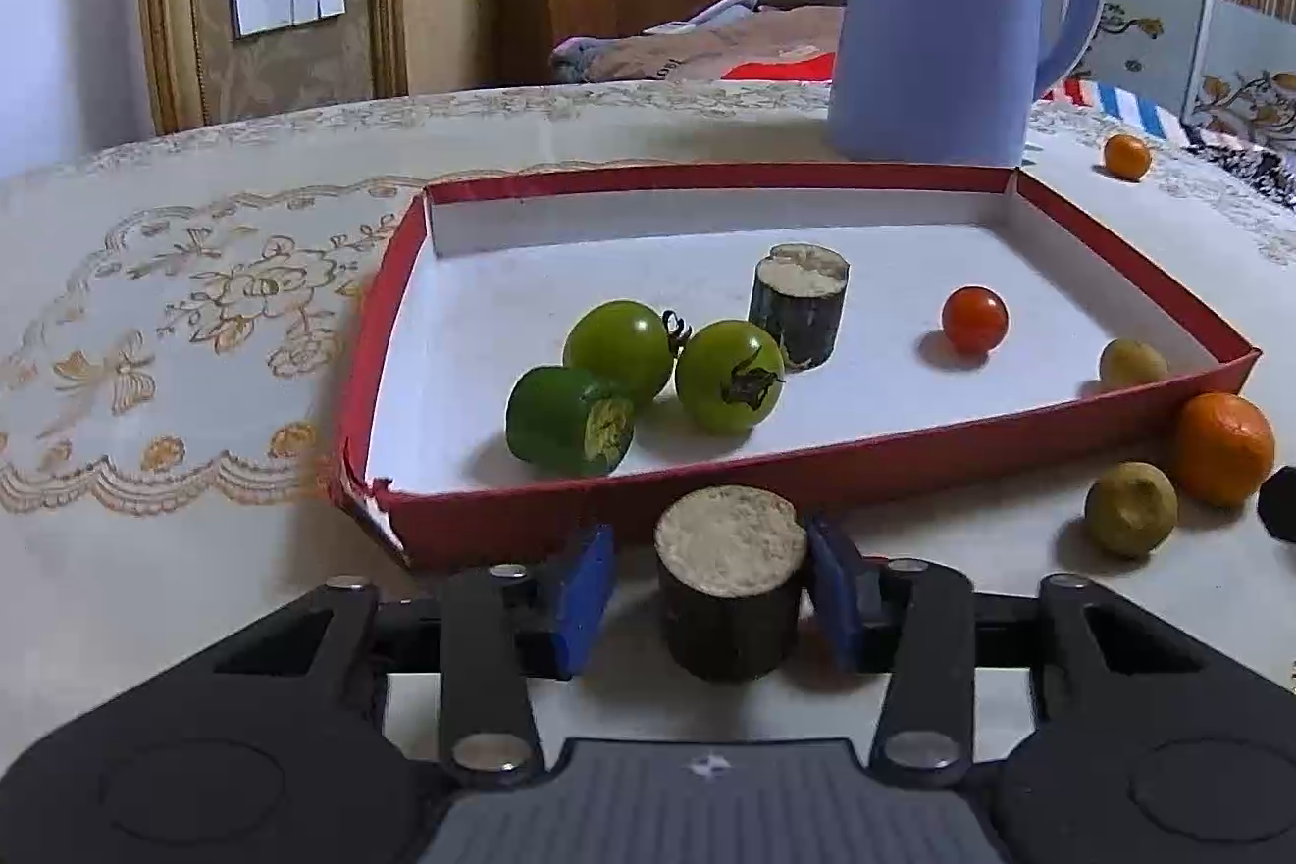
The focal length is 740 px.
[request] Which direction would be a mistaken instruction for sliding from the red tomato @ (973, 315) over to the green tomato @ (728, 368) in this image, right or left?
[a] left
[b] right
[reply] [b] right
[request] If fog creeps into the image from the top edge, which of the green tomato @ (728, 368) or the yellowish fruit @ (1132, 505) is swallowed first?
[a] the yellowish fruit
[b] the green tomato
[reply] [b] the green tomato
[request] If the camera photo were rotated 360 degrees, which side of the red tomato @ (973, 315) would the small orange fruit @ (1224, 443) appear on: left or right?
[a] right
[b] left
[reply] [a] right
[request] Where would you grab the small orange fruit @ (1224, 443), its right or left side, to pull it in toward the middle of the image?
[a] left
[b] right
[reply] [a] left
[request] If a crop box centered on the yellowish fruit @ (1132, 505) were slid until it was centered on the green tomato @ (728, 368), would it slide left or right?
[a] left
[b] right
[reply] [a] left
